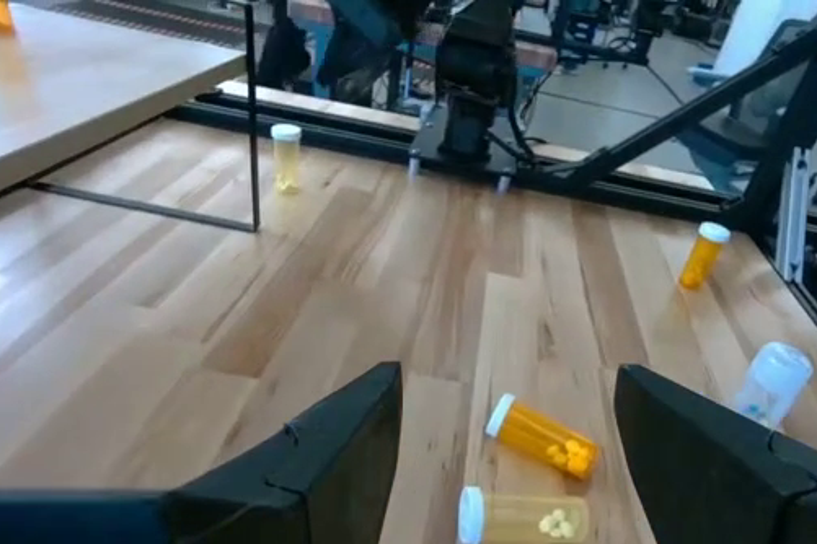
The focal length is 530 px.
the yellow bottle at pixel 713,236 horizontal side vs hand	Right.
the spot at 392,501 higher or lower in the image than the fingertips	Lower.
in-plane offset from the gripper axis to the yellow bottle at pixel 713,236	Right: 0.21 m, down: 0.05 m.
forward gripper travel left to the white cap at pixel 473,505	0.11 m.
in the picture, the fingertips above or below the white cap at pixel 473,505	Above.
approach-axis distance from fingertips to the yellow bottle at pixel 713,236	0.37 m.
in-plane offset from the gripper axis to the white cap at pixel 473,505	Left: 0.01 m, down: 0.13 m.
